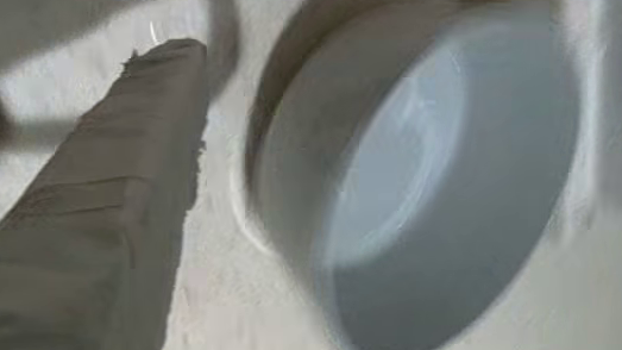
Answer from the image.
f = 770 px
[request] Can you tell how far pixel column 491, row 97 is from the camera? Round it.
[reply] 28 centimeters
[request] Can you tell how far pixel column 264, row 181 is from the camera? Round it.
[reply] 24 centimeters
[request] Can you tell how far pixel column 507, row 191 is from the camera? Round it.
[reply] 29 centimeters
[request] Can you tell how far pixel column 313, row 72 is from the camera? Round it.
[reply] 23 centimeters
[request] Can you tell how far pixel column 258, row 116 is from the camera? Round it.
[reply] 24 centimeters
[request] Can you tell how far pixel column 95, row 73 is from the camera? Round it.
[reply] 21 centimeters
